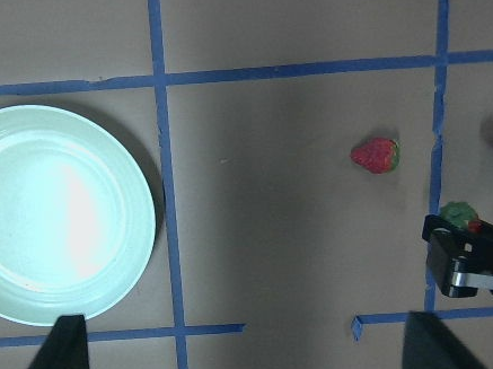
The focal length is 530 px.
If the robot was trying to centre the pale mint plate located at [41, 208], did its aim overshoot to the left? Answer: no
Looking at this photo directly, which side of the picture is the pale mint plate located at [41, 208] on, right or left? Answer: left
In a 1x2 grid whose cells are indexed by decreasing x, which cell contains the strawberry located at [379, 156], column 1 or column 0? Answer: column 0
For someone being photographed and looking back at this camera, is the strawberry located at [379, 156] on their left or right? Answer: left
